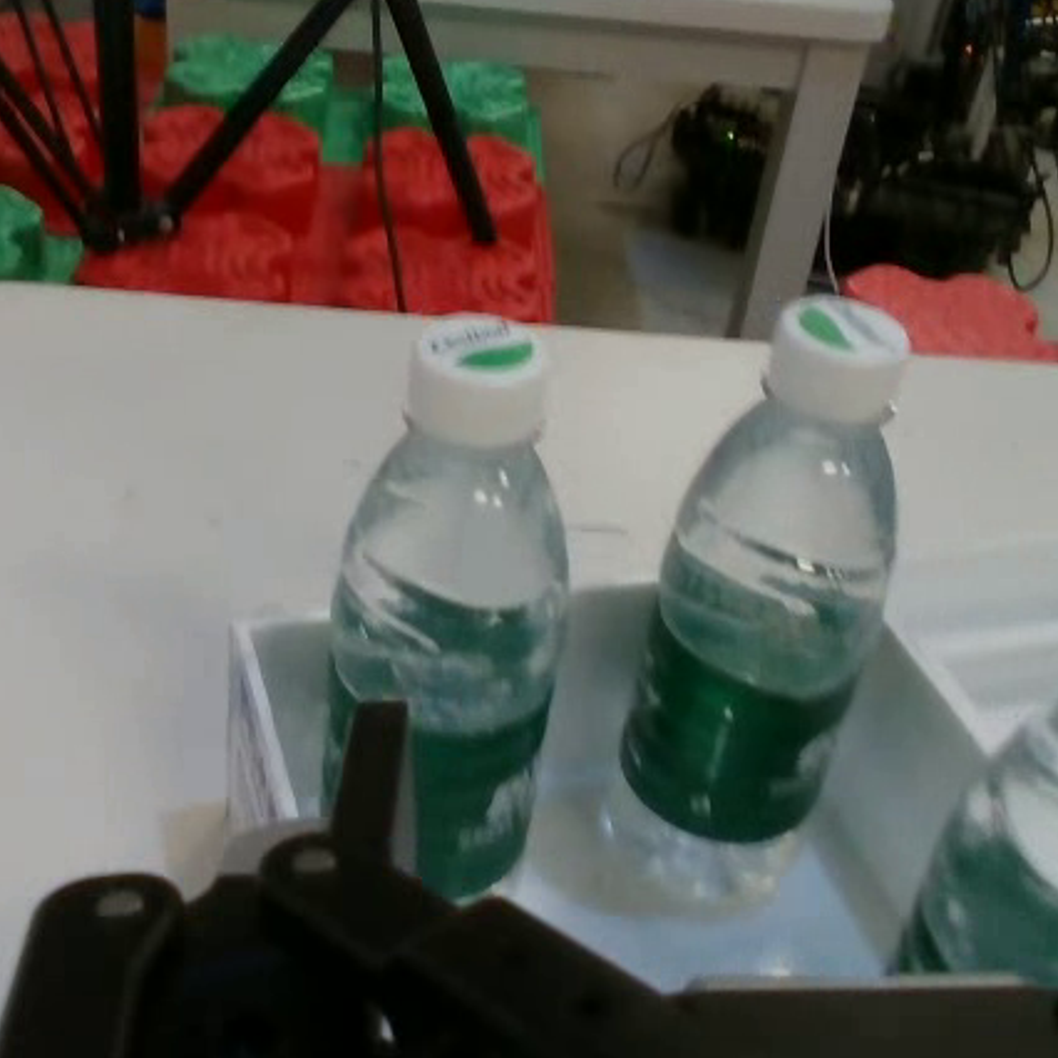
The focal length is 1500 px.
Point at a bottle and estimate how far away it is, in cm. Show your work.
Position in the image: (448, 614)
Opposite edges: (339, 582), (563, 624)
Apparent size = sqrt((563 - 339)^2 + (624 - 582)^2) = 228 px
Real size ≈ 5.6 cm
Depth = focal length * real size / apparent size = 1500 * 5.6 / 228 = 36.8 cm
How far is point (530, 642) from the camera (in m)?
0.362
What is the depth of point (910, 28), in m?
1.980
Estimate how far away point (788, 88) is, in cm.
123.1
